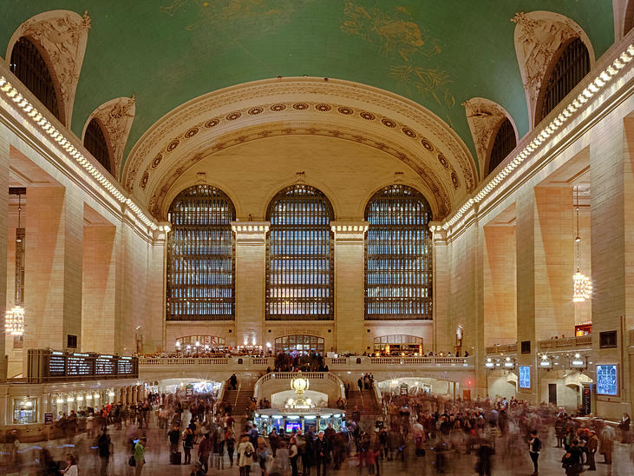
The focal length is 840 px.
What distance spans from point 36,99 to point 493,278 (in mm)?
22232

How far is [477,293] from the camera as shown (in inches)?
1584

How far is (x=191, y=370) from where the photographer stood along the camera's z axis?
38799mm

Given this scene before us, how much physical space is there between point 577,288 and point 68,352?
60.0 ft

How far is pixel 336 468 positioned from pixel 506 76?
19.3 meters

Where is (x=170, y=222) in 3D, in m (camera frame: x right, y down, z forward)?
(-8.74, -0.91, 49.73)

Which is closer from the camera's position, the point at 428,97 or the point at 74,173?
the point at 74,173

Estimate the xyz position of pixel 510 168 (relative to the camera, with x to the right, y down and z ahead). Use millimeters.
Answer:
(7893, -2816, 34296)

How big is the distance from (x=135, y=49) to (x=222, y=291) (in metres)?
20.9

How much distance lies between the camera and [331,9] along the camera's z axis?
3299cm

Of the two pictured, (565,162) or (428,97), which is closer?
(565,162)

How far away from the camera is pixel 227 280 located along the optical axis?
5002 centimetres

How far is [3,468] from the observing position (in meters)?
17.8

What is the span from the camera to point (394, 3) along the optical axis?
103ft

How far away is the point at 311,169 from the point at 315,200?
6.19ft

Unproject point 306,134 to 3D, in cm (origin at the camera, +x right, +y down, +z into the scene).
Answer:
(-62, -616, 4969)

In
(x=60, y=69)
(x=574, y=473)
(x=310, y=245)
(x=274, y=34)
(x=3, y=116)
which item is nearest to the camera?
(x=574, y=473)

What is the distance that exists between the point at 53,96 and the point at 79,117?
239 centimetres

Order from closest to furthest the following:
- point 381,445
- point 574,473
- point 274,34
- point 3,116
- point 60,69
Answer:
point 574,473 < point 381,445 < point 3,116 < point 60,69 < point 274,34

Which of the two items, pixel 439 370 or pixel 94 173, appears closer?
pixel 94 173

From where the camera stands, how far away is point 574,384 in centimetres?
3077

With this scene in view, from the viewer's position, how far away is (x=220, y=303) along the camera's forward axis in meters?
49.8

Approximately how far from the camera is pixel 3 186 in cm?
2449
